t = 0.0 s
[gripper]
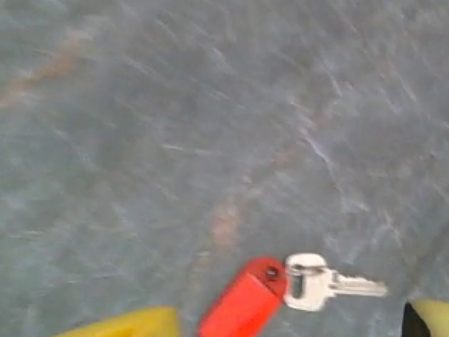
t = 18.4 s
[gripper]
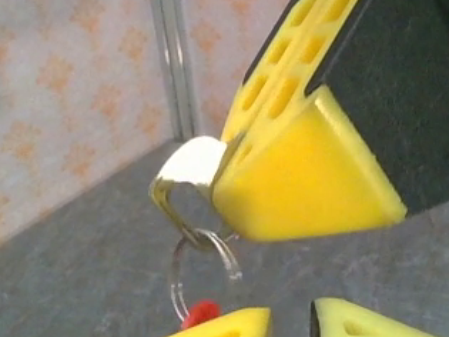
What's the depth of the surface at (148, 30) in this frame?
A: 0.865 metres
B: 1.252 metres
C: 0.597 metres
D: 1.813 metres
A
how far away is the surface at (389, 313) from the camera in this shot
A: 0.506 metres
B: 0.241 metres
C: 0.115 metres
A
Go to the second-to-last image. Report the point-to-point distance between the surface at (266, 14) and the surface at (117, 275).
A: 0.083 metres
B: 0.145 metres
B
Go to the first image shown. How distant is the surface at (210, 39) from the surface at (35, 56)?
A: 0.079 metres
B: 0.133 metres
A
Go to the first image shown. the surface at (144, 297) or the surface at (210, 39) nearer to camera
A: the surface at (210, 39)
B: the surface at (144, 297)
B
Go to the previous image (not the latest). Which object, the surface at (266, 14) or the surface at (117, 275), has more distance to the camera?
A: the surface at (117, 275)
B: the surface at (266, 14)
B
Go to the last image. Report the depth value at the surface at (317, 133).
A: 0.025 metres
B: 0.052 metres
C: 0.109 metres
C
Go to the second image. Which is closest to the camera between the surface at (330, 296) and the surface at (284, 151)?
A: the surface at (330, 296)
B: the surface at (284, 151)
B
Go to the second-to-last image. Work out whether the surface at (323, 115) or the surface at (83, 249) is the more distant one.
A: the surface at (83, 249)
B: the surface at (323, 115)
B
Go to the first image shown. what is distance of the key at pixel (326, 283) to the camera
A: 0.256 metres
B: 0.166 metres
A
